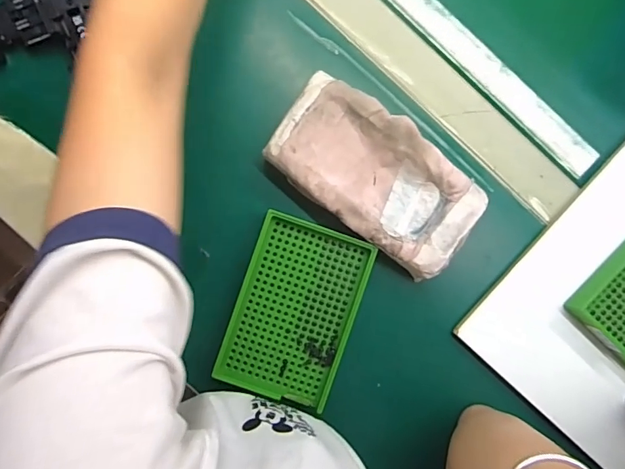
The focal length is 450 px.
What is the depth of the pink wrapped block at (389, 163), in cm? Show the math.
Opposite edges: (290, 107), (464, 241)
Real span ≈ 17.3 cm
Span in pixels = √((464 - 290)² + (241 - 107)²) = 220 px
Distance = focal length · real span / span in pixels = 450 · 17.3 / 220 = 35.4 cm
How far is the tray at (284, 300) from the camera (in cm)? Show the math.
Opposite edges: (323, 226), (266, 396)
Real span ≈ 14.3 cm
Span in pixels = √((323 - 266)² + (396 - 226)²) = 179 px
Distance = focal length · real span / span in pixels = 450 · 14.3 / 179 = 35.9 cm
